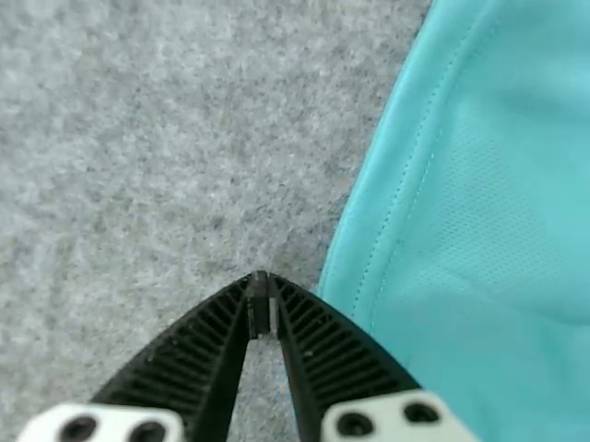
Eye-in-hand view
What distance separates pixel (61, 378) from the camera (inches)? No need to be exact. About 5 in.
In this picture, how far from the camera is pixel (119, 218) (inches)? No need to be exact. About 5 in.
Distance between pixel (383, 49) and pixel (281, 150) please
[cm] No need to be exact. About 4 cm.
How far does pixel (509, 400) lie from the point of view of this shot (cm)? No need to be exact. About 13 cm.
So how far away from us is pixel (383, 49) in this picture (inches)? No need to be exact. About 5 in.
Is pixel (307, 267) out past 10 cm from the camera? Yep.
